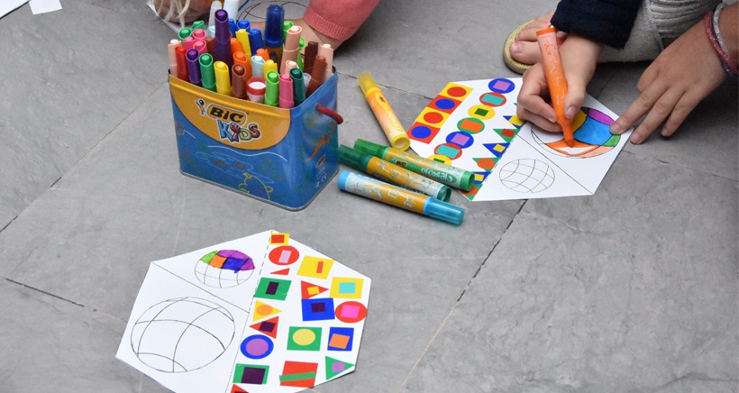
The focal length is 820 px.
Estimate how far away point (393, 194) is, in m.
1.047
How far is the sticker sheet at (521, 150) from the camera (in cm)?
116.5
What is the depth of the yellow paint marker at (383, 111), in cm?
118.4
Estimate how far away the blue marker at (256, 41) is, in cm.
101.7
